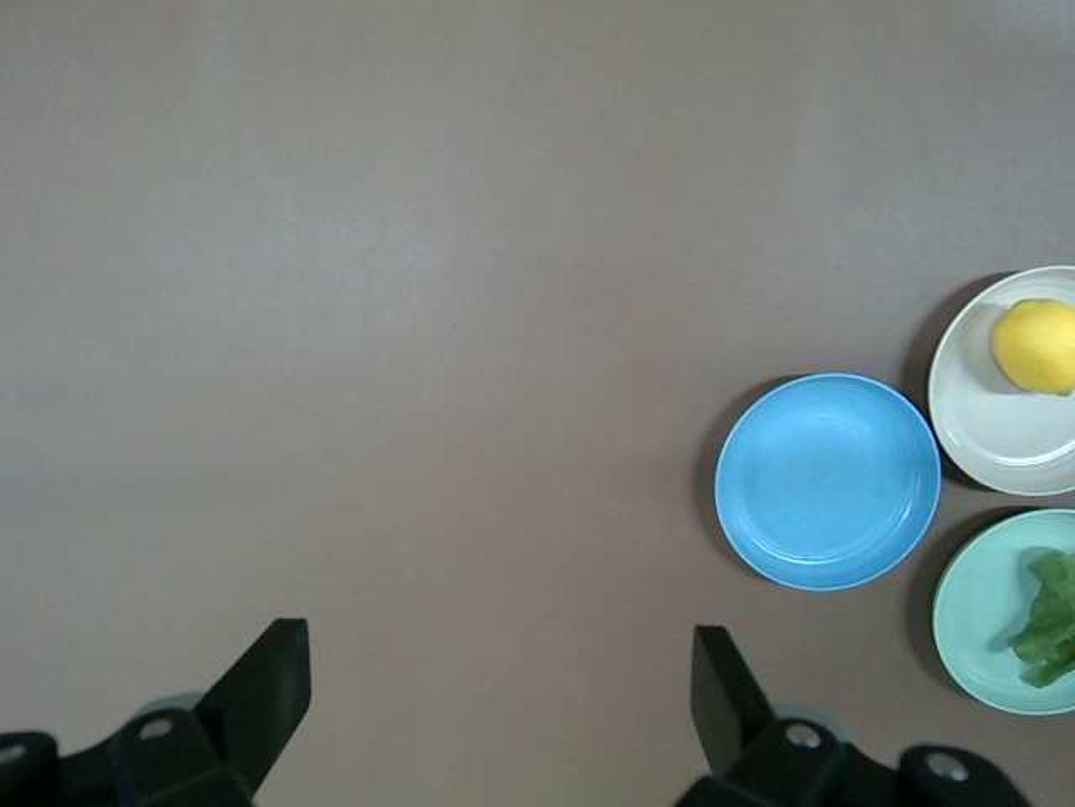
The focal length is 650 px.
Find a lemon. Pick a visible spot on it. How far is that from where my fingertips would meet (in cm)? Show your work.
Where the fingertips would meet: at (501, 657), depth ≈ 16.4 cm
Lemon: at (1035, 328), depth ≈ 49.9 cm
Forward = object depth - fingertip depth = 49.9 - 16.4 = 33.5 cm
Right of the fingertips ≈ 39.1 cm
Down from the fingertips ≈ -12.6 cm
Straight-line distance = √(forward² + right² + down²) = √(33.5² + 39.1² + (-12.6)²) = 53.0 cm
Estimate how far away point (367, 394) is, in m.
0.598
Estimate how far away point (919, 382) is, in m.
0.575
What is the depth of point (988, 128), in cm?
54.2
